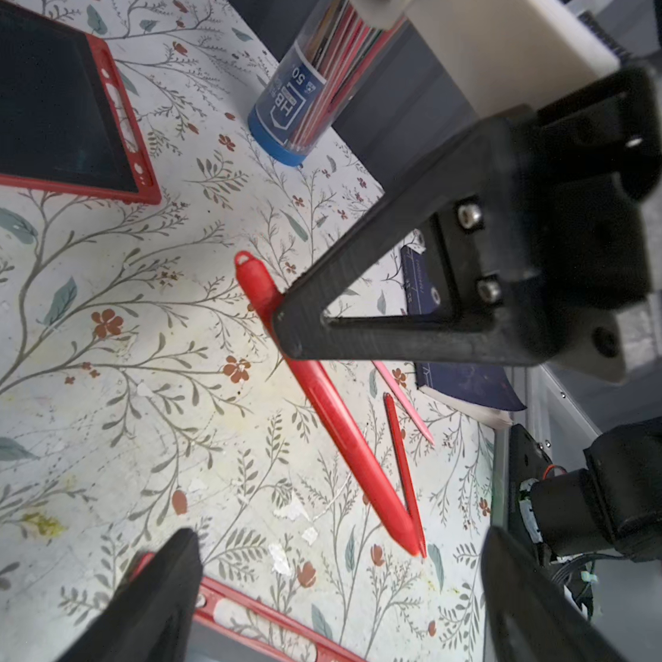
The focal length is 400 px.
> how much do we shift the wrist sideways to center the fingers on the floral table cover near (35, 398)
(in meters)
Approximately 0.131 m to the left.
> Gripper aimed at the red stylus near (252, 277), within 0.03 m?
no
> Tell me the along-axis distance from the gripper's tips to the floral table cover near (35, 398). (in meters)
0.078 m.
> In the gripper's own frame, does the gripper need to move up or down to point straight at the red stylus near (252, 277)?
It's up.
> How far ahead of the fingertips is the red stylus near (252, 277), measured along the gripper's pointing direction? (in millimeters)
46 mm along the approach axis.
